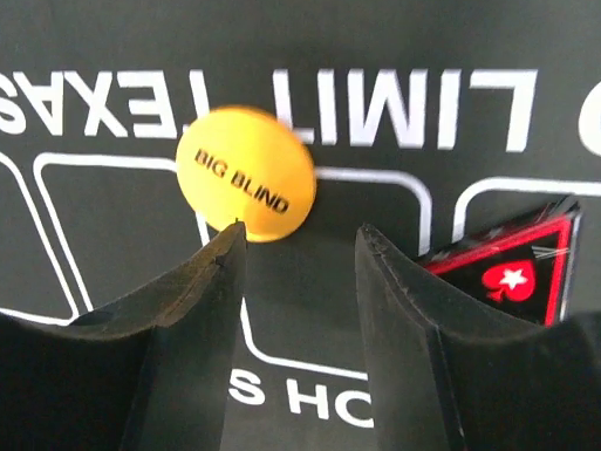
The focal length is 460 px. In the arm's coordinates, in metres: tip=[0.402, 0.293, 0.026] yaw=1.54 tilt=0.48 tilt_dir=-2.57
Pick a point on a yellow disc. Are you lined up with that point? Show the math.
Yellow disc: pixel (245, 166)
Spot straight below the gripper: (302, 229)
Offset right in the image ≈ -0.020 m
Offset up in the image ≈ 0.021 m
Image right, in the arm's axes = (cos(yaw), sin(yaw)) = (cos(1.54), sin(1.54)) = (0.031, 1.000)
Image up, in the arm's axes = (-sin(yaw), cos(yaw)) = (-1.000, 0.031)
Move = offset right · image right + offset up · image up = -0.020 · (0.031, 1.000) + 0.021 · (-1.000, 0.031) = (-0.022, -0.019) m
New position = tip + move = (0.402, 0.293) + (-0.022, -0.019) = (0.380, 0.274) m
Distance to move = √((-0.022)² + (-0.019)²) = 0.029 m
Lined up (within 0.02 m)? 0.029 ≥ 0.02, so no
